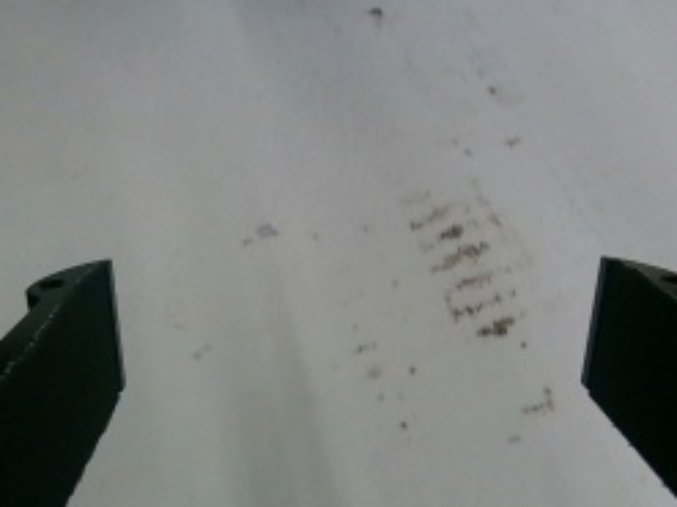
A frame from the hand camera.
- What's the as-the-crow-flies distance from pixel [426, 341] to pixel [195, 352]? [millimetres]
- Straight line: 92 mm.
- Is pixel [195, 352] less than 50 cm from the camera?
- Yes
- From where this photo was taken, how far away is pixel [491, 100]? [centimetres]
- About 30.2 cm from the camera.
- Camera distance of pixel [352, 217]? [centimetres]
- 26.5 cm or so.
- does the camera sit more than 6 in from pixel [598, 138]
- Yes
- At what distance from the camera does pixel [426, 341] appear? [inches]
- 9.6 in.
